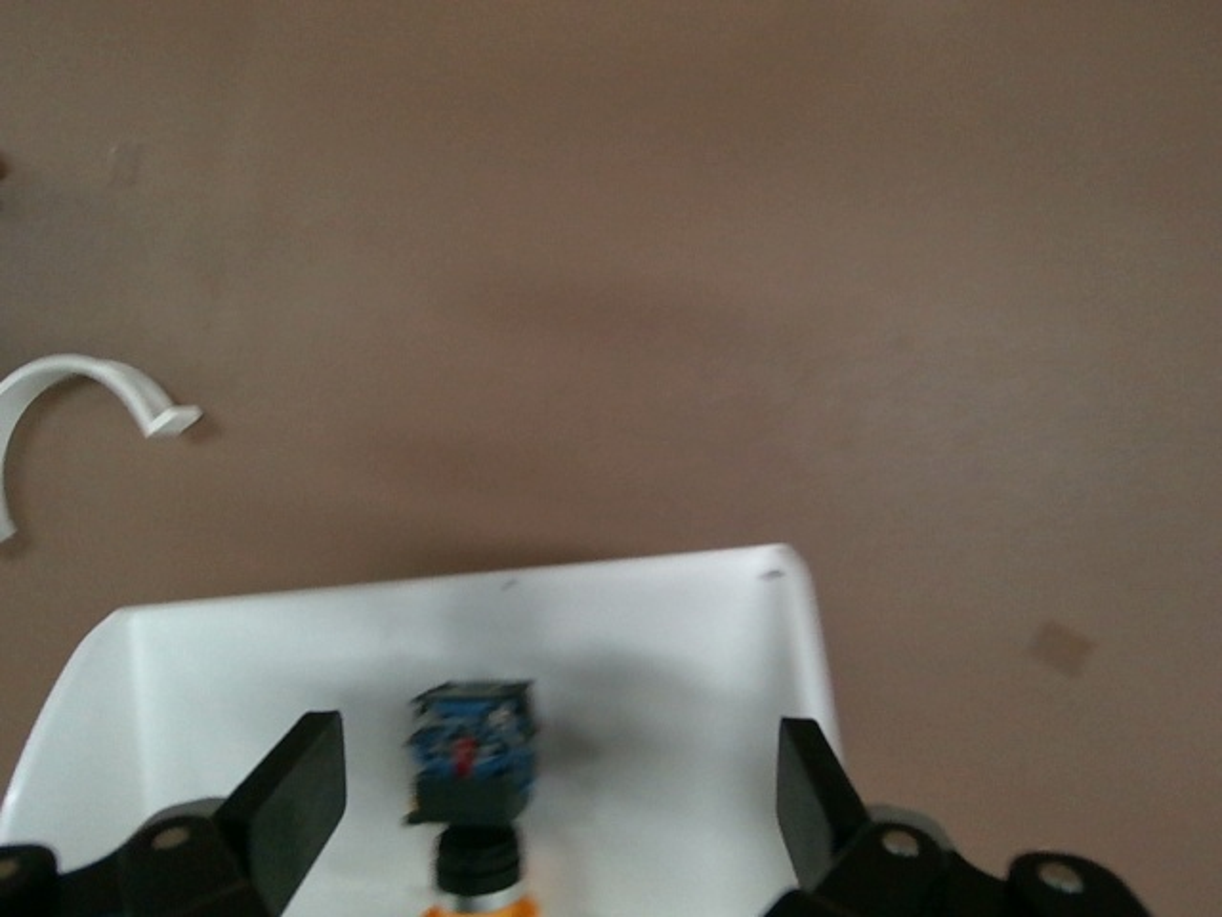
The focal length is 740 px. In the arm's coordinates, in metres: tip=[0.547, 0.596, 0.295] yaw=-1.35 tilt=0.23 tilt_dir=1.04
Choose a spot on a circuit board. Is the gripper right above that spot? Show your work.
Circuit board: at (472, 751)
Where the gripper would land: (631, 640)
Gap right in the image ≈ -0.051 m
Gap up in the image ≈ -0.033 m
Image right, in the arm's axes = (cos(yaw), sin(yaw)) = (cos(-1.35), sin(-1.35)) = (0.219, -0.976)
Image up, in the arm's axes = (-sin(yaw), cos(yaw)) = (0.976, 0.219)
Move = gap right * image right + gap up * image up = -0.051 * (0.219, -0.976) + (-0.033) * (0.976, 0.219) = (-0.043, 0.043) m
New position = tip + move = (0.547, 0.596) + (-0.043, 0.043) = (0.504, 0.639) m
Distance to move = sqrt((-0.043)^2 + 0.043^2) = 0.061 m
Lined up (within 0.02 m)? 0.061 >= 0.02, so no
